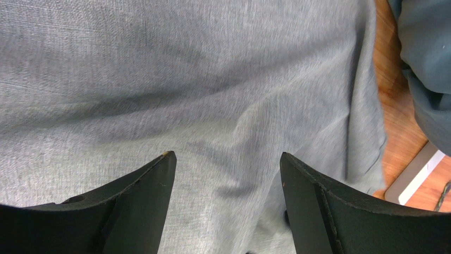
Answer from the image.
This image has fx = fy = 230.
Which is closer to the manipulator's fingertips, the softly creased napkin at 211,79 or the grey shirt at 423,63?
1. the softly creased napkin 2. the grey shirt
1. the softly creased napkin
